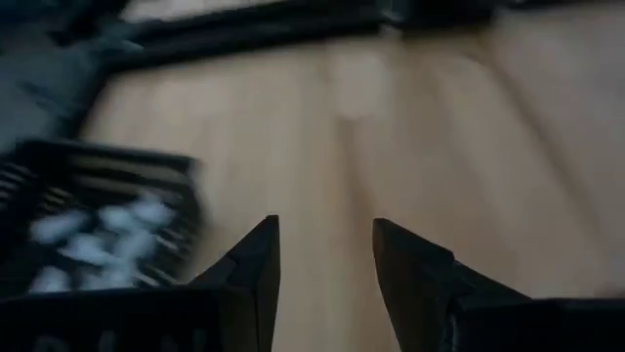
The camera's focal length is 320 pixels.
Operator: In terms of distance to the camera, which is greater: pixel (395, 50) or pixel (495, 245)?
A. pixel (495, 245)
B. pixel (395, 50)
Robot: B
Operator: In terms of distance to the camera, which is greater: pixel (414, 296) or pixel (82, 180)?
A. pixel (414, 296)
B. pixel (82, 180)
Robot: B
Operator: In terms of distance to the camera, which is greater: pixel (224, 187) or pixel (587, 265)?
A. pixel (224, 187)
B. pixel (587, 265)
Robot: A
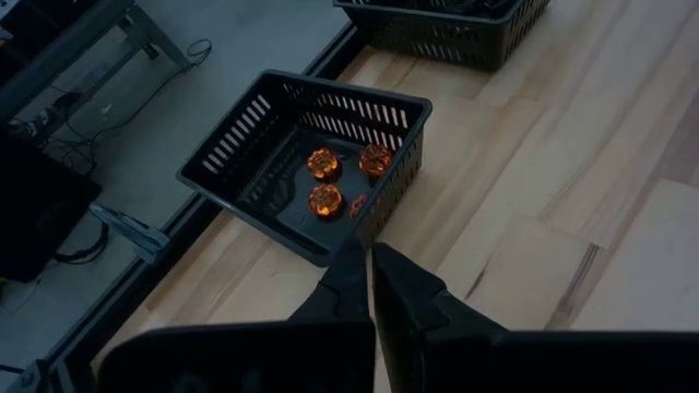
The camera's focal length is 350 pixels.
Operator: In terms of distance to the camera, which is greater: pixel (406, 237) or pixel (58, 152)?
A. pixel (406, 237)
B. pixel (58, 152)
Robot: B
Operator: In terms of distance to the camera, which is greater: pixel (360, 215) or pixel (56, 139)?
A. pixel (56, 139)
B. pixel (360, 215)
Robot: A
Operator: In terms of distance to the camera, which is greater: pixel (156, 106) or pixel (471, 105)?
A. pixel (471, 105)
B. pixel (156, 106)
Robot: B
